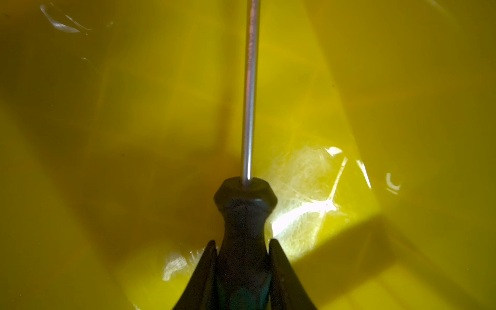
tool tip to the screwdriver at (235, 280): 0.03 m
